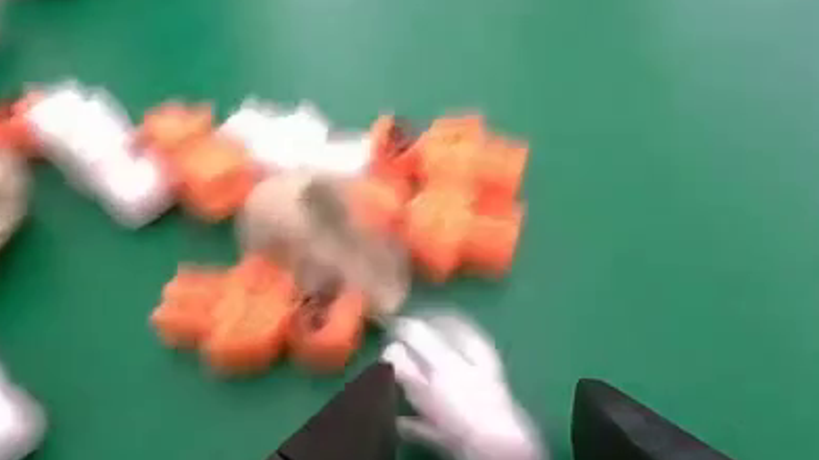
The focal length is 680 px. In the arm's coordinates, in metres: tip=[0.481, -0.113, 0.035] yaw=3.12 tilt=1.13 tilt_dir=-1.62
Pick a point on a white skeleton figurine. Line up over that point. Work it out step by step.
White skeleton figurine: pixel (475, 425)
Spot straight below the gripper: (480, 408)
Gap right in the image ≈ -0.001 m
Gap up in the image ≈ -0.004 m
Image right, in the arm's axes = (cos(yaw), sin(yaw)) = (cos(3.12), sin(3.12)) = (-1.000, 0.022)
Image up, in the arm's axes = (-sin(yaw), cos(yaw)) = (-0.022, -1.000)
Move = gap right × image right + gap up × image up = -0.001 × (-1.000, 0.022) + (-0.004) × (-0.022, -1.000) = (0.001, 0.004) m
New position = tip + move = (0.481, -0.113) + (0.001, 0.004) = (0.482, -0.109) m
Distance to move = √(0.001² + 0.004²) = 0.004 m
Lined up to begin with (within 0.02 m)? 0.004 < 0.02, so yes
